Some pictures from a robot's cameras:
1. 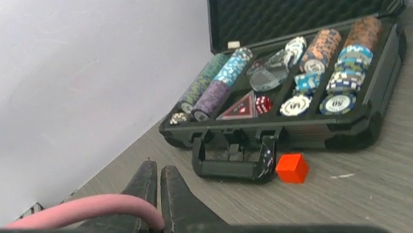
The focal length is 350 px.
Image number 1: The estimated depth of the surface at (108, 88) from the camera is seventy-six centimetres.
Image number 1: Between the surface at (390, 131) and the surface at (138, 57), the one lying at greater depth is the surface at (138, 57).
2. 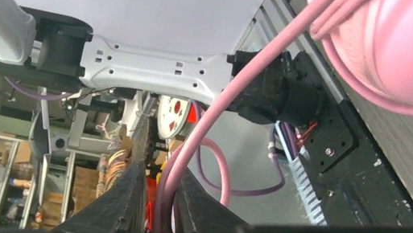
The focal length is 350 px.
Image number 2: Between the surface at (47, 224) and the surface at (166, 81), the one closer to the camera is the surface at (166, 81).
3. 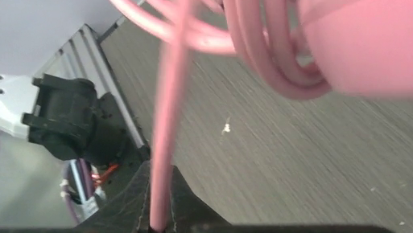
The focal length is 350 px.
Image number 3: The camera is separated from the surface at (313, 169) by thirty-six centimetres.
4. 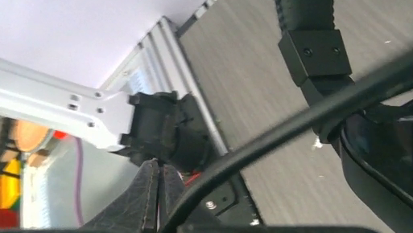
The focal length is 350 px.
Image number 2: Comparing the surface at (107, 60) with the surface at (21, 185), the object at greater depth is the surface at (21, 185).
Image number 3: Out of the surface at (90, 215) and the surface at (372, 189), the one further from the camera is the surface at (90, 215).
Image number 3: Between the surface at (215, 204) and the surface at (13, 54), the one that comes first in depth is the surface at (215, 204).
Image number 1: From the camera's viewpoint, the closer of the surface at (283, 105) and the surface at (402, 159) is the surface at (402, 159).
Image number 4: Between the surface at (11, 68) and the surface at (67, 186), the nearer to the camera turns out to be the surface at (11, 68).
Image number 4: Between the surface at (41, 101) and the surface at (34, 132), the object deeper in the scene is the surface at (34, 132).
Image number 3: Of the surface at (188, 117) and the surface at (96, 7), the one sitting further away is the surface at (96, 7).
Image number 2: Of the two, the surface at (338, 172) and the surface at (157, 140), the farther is the surface at (157, 140).
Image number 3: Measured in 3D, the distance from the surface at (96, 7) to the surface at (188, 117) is thirty-six centimetres.
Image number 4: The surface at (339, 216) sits thirty-six centimetres from the camera.
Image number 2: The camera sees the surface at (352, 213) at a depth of forty-two centimetres.
